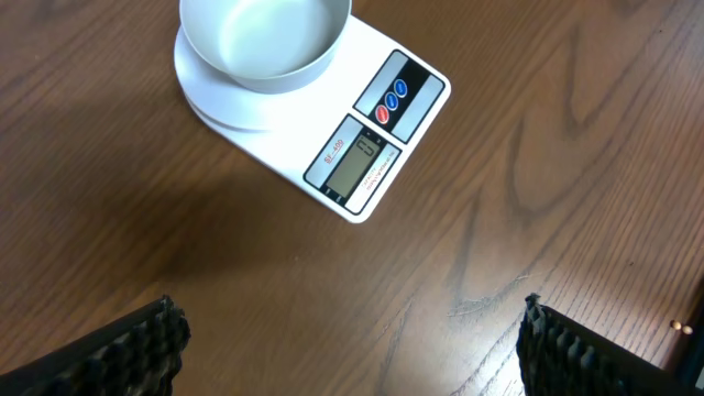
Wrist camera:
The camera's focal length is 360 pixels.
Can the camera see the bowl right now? Yes
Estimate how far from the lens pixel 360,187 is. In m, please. 0.290
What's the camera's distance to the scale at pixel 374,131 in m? 0.298
